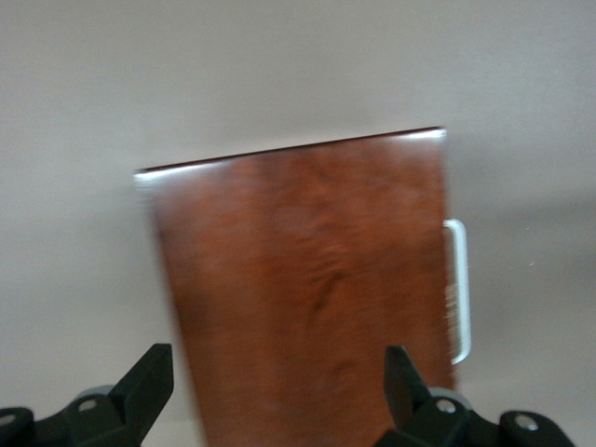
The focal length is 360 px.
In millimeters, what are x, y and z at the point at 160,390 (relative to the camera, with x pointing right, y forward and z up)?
(-56, 142, -65)

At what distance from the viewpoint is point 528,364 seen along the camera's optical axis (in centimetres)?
57.5

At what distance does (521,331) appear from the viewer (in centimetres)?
56.3

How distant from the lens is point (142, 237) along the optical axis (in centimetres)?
53.5

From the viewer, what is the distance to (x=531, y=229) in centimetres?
52.8

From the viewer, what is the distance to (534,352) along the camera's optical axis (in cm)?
57.1

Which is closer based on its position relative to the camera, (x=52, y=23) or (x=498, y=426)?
(x=498, y=426)

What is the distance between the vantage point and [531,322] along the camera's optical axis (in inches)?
22.03

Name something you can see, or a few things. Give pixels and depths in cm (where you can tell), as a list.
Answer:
- handle (458,290)
- box (307,297): 32.5 cm

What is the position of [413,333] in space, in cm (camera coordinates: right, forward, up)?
(10.4, 33.2, -9.8)

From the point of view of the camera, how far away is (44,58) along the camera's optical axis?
0.484 m

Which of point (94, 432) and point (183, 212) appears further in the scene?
point (183, 212)

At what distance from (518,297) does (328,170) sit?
428 mm

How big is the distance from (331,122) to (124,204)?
321mm

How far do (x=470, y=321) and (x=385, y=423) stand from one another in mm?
282

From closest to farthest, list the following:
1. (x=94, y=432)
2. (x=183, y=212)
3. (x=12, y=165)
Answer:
(x=94, y=432) → (x=183, y=212) → (x=12, y=165)

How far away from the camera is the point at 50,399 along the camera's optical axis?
589 mm

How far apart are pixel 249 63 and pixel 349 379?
16.12 inches
